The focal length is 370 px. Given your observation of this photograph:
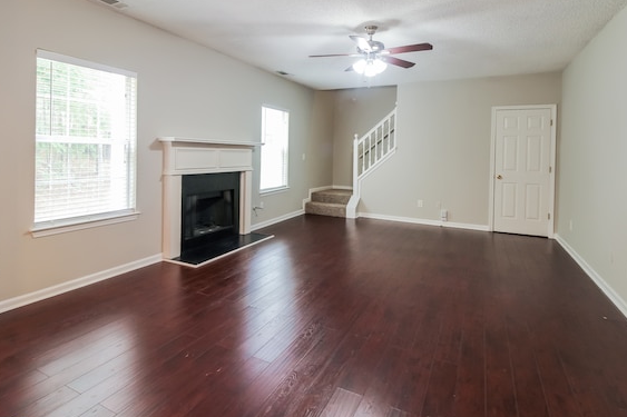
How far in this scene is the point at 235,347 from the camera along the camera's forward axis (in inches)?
94.2

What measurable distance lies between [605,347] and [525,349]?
22.4 inches

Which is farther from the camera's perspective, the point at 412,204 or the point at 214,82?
the point at 412,204

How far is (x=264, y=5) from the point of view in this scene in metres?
3.34

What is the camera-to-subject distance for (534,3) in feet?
10.5

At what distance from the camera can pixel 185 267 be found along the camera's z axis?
4.05 meters

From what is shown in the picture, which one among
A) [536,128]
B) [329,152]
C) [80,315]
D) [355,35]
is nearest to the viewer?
[80,315]

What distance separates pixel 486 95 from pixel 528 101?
0.64 m

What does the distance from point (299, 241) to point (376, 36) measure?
9.33 feet

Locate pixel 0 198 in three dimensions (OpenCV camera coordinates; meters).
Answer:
(-2.42, -0.08, 2.84)

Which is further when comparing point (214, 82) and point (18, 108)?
point (214, 82)

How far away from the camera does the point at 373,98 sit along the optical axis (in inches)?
325

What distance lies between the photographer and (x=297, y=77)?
6.38 meters

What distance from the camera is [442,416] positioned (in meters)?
1.79

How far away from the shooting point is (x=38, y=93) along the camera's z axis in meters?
3.02

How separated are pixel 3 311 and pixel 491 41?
544 centimetres

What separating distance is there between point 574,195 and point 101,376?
5423mm

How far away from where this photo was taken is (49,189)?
3.18 meters

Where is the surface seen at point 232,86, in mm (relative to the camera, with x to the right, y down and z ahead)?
(-1166, -1762, 5254)

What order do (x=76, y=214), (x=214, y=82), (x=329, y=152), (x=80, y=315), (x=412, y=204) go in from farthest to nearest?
(x=329, y=152), (x=412, y=204), (x=214, y=82), (x=76, y=214), (x=80, y=315)

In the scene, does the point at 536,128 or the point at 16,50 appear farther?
the point at 536,128

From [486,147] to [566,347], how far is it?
439cm

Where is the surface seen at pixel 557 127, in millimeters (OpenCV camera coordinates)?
(3781, -1263, 5685)
